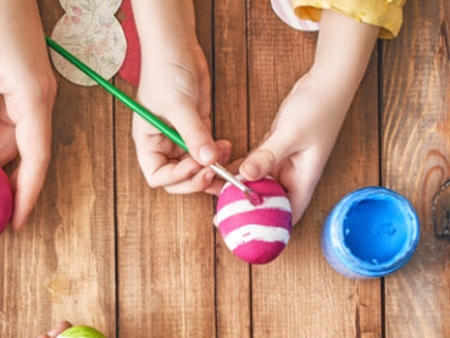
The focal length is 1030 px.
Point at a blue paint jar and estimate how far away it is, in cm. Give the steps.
Position in the image: (370, 233)
Edge pixels: (326, 259), (414, 206)
Size in pixels = sqrt((414 - 326)^2 + (259 - 206)^2) = 103 px
Actual size: about 5.9 cm
Distance = focal length * actual size / size in pixels = 1030 * 5.9 / 103 = 59.0 cm
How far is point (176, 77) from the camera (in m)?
0.593
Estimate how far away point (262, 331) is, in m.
0.617
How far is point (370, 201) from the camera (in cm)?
59.4
